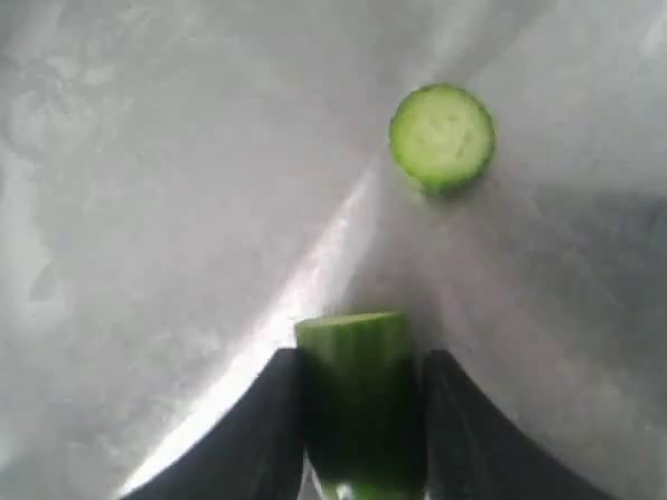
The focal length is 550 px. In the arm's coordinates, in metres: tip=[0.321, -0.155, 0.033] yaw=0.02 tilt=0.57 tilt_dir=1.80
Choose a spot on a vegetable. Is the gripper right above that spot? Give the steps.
Vegetable: at (358, 381)
Spot straight below the gripper: (364, 390)
Gap right in the picture ≈ 0.001 m
Gap up in the picture ≈ 0.002 m
Picture right, in the arm's axes = (cos(yaw), sin(yaw)) = (cos(0.02), sin(0.02)) = (1.000, 0.020)
Picture up, in the arm's axes = (-sin(yaw), cos(yaw)) = (-0.020, 1.000)
Move = gap right · picture right + gap up · picture up = 0.001 · (1.000, 0.020) + 0.002 · (-0.020, 1.000) = (0.001, 0.002) m
New position = tip + move = (0.321, -0.155) + (0.001, 0.002) = (0.322, -0.153) m
Distance to move = √(0.001² + 0.002²) = 0.002 m
Lined up (within 0.02 m)? 0.002 < 0.02, so yes
